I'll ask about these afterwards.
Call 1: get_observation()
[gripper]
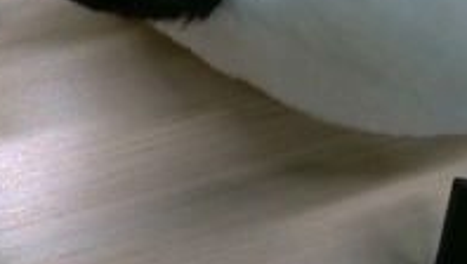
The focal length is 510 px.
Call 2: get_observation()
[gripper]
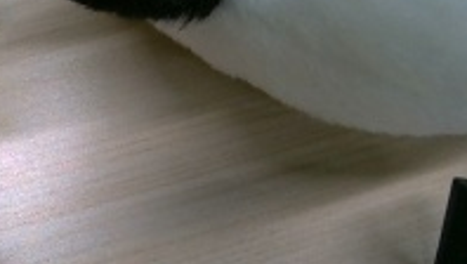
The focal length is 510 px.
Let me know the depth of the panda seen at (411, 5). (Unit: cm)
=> 5.9
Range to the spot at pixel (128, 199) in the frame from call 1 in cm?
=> 10.3
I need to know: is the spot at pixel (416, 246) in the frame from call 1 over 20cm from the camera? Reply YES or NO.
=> NO
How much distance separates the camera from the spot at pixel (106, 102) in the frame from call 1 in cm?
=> 11.4
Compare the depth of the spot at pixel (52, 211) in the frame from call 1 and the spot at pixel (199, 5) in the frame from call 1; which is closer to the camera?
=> spot at pixel (199, 5) in the frame from call 1
